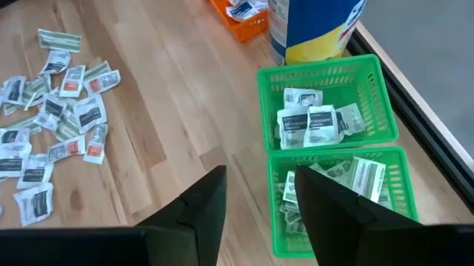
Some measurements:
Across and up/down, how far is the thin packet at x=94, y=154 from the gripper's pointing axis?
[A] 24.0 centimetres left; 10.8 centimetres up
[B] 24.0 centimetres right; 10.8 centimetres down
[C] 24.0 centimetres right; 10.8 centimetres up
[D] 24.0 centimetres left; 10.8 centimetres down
D

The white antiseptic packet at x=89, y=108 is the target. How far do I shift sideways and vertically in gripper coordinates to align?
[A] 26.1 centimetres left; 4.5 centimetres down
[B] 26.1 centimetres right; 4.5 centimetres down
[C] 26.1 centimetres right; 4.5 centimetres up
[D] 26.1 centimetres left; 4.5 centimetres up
A

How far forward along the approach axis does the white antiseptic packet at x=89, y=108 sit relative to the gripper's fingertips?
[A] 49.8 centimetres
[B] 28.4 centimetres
B

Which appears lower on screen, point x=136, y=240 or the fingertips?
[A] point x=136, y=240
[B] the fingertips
A

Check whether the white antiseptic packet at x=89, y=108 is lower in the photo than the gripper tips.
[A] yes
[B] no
B

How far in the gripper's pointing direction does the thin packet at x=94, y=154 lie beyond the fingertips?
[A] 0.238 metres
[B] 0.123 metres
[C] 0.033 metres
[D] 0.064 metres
A

